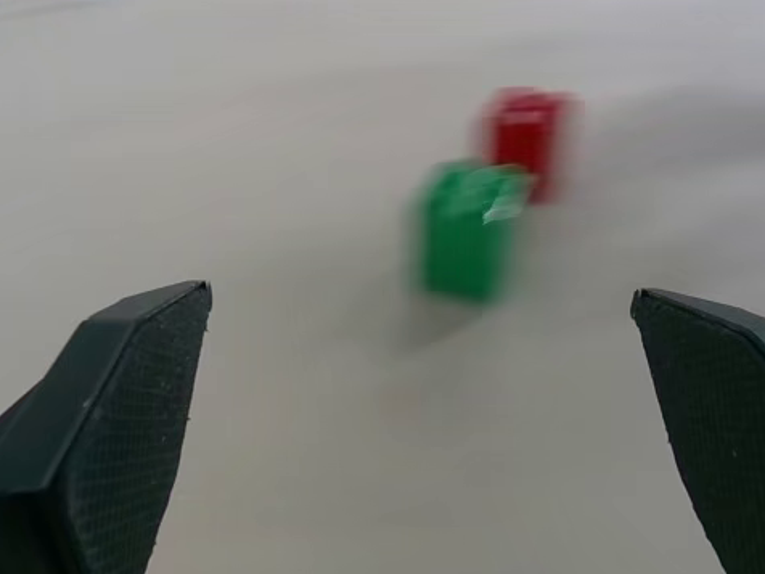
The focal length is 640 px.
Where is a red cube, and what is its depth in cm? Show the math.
Position in the image: (527, 121)
Endpoints: (487, 139), (560, 150)
Size in the image = √((560 − 487)² + (150 − 139)²) = 74 px
Physical size ≈ 3.3 cm
Depth = focal length × physical size / size in the image = 640 × 3.3 / 74 = 28.5 cm
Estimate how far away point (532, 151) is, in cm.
27.4
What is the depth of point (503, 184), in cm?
22.5
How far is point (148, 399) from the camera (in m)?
0.07
